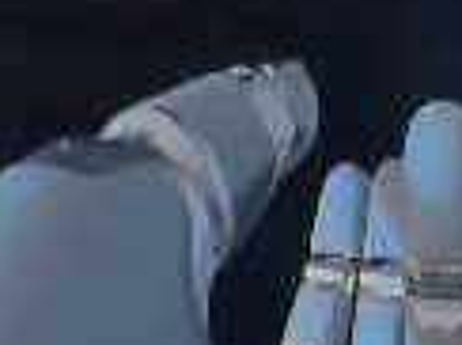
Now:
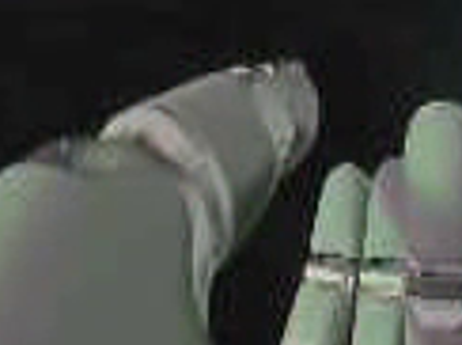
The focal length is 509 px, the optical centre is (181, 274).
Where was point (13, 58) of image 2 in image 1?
[3, 22]
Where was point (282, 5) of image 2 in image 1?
out of view
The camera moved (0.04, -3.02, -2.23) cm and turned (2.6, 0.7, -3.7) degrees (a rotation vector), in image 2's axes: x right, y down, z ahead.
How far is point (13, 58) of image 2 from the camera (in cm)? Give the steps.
In image 1: (3, 22)
Lens distortion: too large to triangulate
Depth: about 98.5 cm
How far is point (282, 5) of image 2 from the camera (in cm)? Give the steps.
In image 1: out of view, so can't triangulate
Depth: about 92.4 cm
